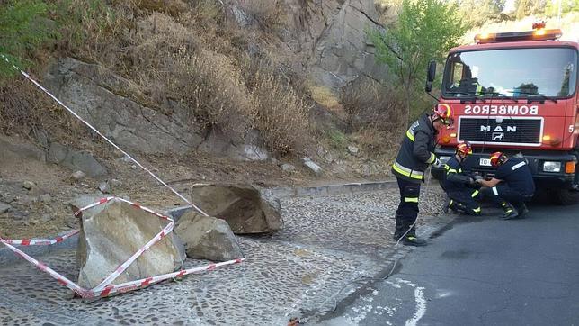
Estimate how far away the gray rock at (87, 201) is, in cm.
439.5
